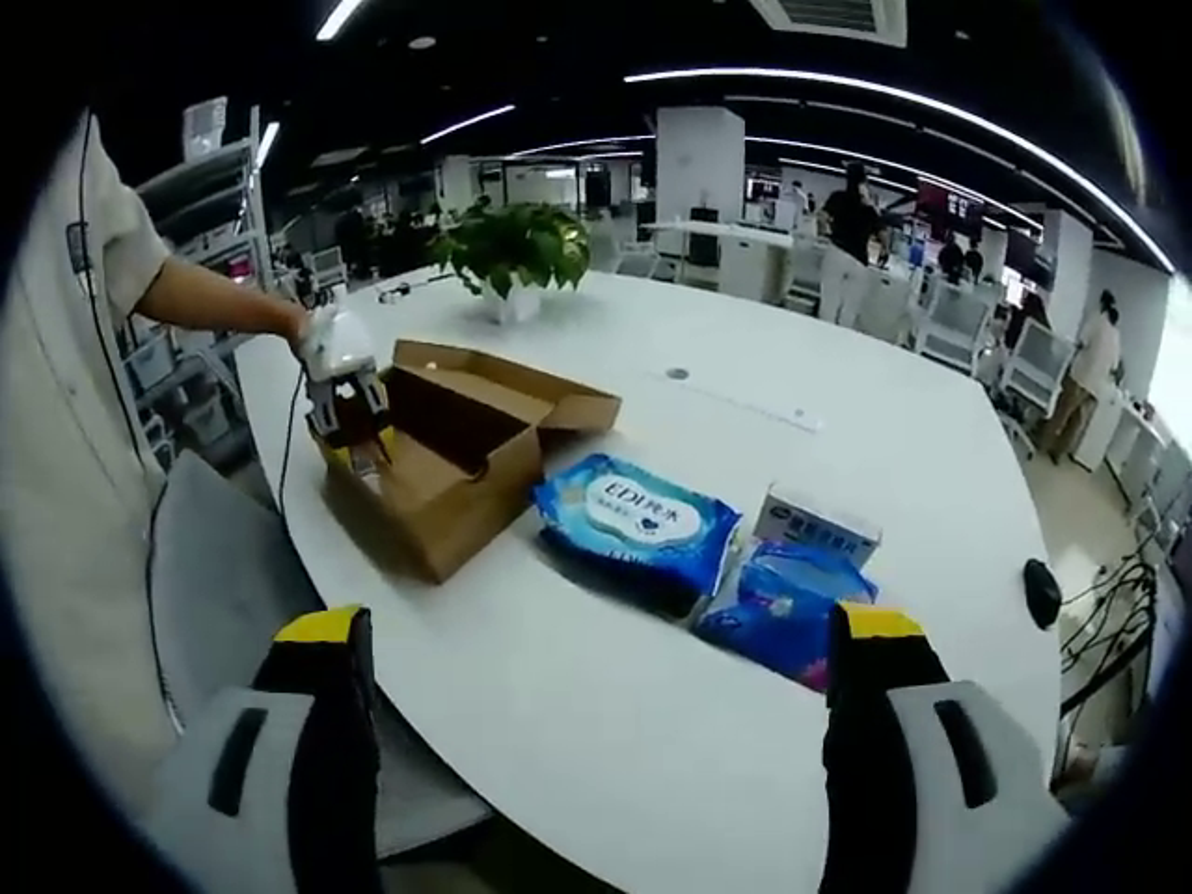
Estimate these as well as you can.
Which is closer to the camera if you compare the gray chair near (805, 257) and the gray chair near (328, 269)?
The gray chair near (805, 257).
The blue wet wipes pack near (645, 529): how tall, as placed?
4.7 cm.
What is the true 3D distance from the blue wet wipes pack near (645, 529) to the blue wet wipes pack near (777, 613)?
13.0 cm.
